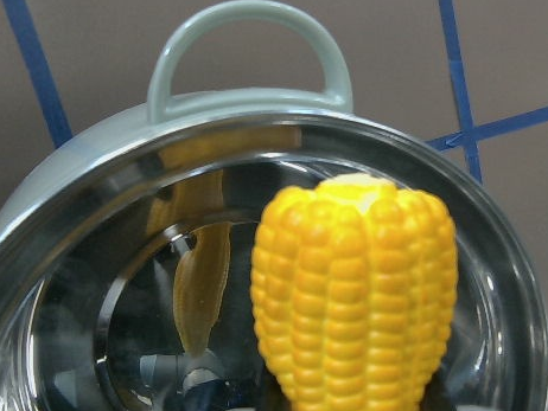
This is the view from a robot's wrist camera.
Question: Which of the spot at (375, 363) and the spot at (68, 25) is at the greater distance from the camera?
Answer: the spot at (68, 25)

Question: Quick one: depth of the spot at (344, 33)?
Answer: 31.9 cm

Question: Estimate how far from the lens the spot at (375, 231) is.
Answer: 11.9 cm

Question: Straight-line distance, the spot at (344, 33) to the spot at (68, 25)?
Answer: 15.1 cm

